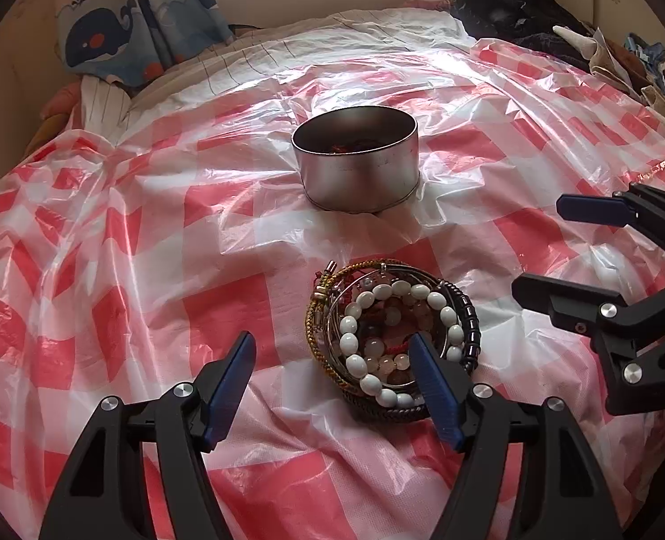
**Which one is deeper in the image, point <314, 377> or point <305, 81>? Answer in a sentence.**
It's point <305, 81>.

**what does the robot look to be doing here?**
Handling a pile of bracelets, probably sorting or moving them.

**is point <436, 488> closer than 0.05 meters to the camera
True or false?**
false

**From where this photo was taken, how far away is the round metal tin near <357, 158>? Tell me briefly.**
0.16 meters from the camera.

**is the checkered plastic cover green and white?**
No, it's red and white.

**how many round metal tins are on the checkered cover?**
Just one.

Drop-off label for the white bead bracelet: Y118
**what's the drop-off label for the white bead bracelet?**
The white bead bracelet goes to Y118.

